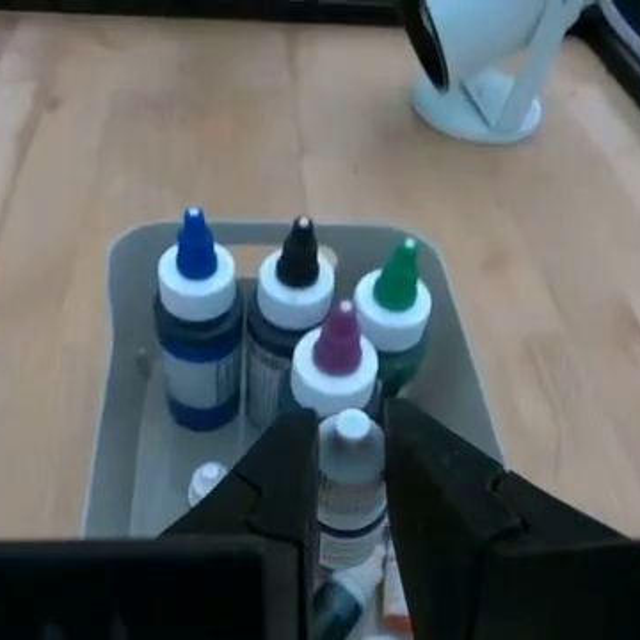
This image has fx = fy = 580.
In this picture, how far from the camera is the white cap at pixel (296,308)? A rough figure will do.
The depth of the white cap at pixel (296,308) is 20 cm.
How broad is the small whitish food coloring bottle at pixel (196,299)? A rough figure will do.
For the small whitish food coloring bottle at pixel (196,299), the width is 3 cm.
